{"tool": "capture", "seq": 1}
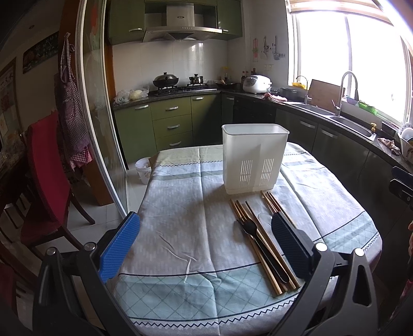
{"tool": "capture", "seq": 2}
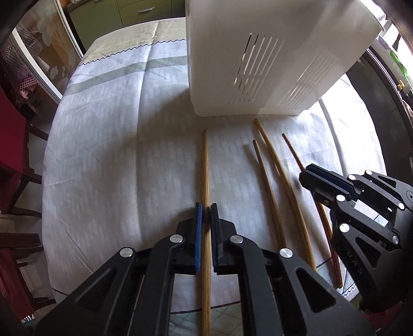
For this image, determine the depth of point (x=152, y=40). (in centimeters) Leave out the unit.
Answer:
18.8
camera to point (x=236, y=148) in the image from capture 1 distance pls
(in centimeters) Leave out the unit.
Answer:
31.3
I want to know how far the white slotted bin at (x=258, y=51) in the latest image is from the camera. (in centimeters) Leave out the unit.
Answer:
7.5
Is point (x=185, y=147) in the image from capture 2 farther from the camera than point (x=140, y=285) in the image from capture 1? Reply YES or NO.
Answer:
NO
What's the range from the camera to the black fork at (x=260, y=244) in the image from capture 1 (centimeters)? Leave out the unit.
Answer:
25.8
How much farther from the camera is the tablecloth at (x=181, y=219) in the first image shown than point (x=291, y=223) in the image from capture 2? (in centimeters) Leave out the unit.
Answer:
19.5
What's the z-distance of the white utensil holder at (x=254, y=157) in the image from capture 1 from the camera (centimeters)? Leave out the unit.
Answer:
32.8
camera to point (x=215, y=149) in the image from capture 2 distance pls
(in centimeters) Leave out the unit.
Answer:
14.5
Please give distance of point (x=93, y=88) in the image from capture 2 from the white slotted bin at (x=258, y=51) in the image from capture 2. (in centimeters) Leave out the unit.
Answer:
20.6
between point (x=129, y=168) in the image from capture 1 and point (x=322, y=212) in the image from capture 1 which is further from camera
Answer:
point (x=129, y=168) in the image from capture 1
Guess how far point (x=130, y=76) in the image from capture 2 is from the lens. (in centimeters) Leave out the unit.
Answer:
16.3
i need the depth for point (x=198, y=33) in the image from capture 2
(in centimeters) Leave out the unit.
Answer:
6.1
